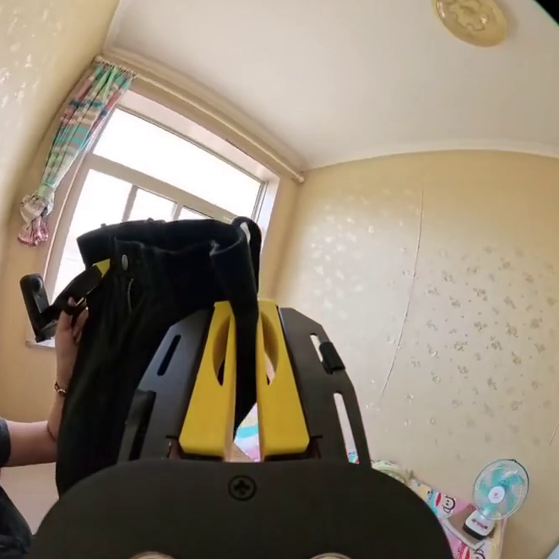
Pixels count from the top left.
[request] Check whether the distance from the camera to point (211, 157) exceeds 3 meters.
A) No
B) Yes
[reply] A)
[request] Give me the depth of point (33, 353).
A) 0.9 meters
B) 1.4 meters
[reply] A)
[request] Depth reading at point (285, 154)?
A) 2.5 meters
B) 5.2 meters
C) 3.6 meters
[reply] A)
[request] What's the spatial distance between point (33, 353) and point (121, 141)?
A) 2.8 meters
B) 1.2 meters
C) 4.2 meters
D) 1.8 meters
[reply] D)
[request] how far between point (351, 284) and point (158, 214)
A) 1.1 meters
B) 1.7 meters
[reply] B)
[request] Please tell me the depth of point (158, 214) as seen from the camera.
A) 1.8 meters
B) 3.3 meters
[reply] A)
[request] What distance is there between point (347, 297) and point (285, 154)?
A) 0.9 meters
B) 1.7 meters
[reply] B)
